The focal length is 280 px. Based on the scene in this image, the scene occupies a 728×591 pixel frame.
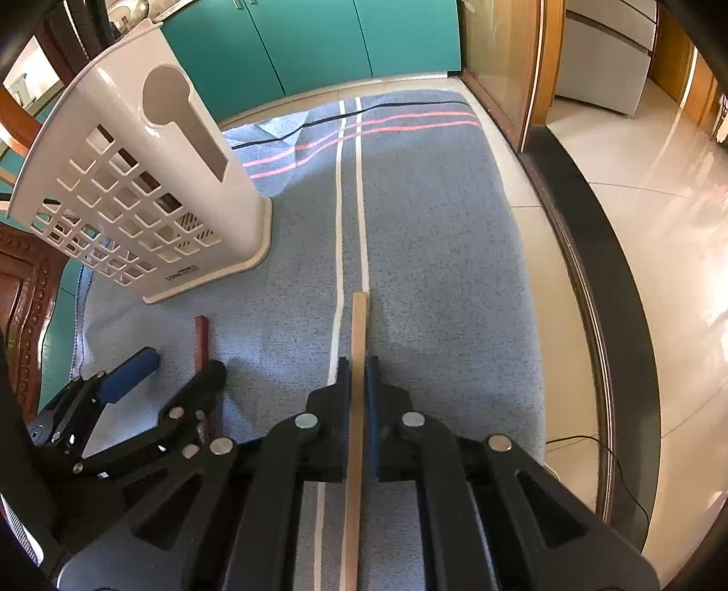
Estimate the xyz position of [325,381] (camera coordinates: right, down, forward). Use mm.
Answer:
(-18, 44, 140)

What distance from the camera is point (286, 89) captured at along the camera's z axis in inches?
40.97

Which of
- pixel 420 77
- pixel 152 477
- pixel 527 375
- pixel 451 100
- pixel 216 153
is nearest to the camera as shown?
pixel 152 477

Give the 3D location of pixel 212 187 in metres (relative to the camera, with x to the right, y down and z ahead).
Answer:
(-0.083, -0.062, 0.134)

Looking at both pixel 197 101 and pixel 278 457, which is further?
pixel 197 101

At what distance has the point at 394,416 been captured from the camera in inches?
3.33

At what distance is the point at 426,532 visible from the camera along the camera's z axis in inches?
1.74

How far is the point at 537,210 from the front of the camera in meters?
0.667

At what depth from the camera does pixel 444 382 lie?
0.397 ft

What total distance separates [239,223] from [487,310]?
0.501ft

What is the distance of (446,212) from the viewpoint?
0.152m

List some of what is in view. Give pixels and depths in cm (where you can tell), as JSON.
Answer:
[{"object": "red chopstick", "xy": [201, 341], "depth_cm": 16.3}, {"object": "shiny tiled floor", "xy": [660, 204]}, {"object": "pale wooden chopstick", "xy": [358, 364], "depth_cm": 12.8}, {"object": "holder", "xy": [137, 191], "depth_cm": 10.9}, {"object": "cloth", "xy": [432, 272], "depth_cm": 14.2}]

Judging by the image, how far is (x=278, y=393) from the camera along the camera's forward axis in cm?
14.4

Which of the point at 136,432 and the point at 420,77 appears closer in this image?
the point at 136,432

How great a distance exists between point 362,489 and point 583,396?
0.657 meters

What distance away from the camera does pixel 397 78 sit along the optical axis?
3.418ft

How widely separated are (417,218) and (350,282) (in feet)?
0.176

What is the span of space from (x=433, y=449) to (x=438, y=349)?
66 mm
